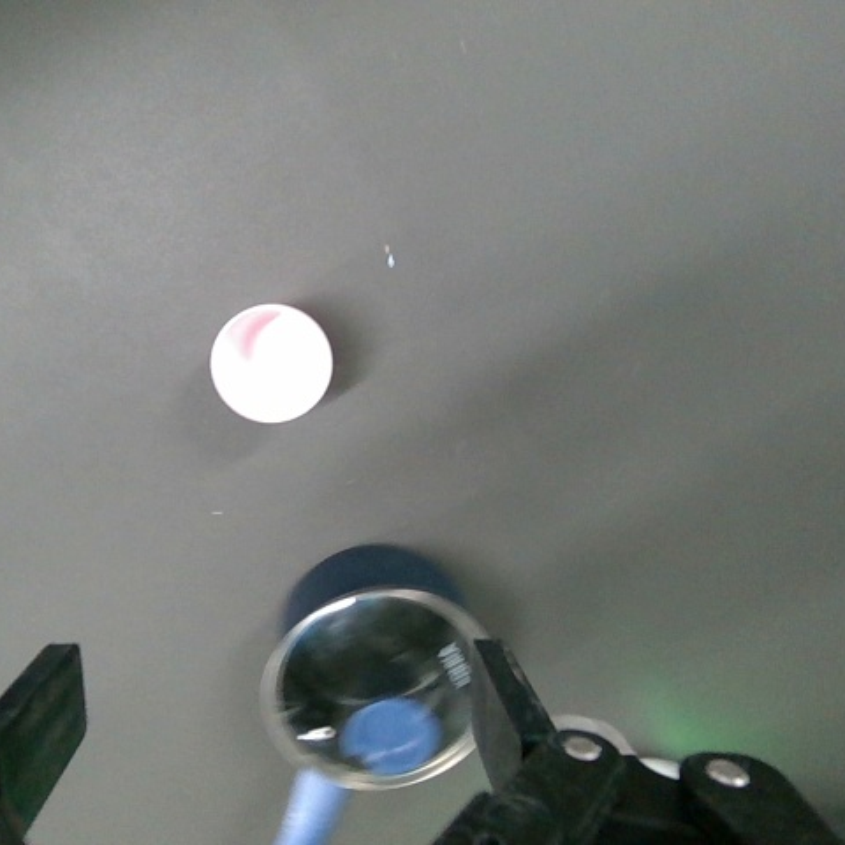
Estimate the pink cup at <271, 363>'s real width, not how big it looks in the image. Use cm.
roughly 8.3 centimeters
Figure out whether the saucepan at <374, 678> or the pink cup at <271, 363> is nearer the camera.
the pink cup
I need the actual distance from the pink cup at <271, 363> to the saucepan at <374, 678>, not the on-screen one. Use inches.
roughly 10.2 inches
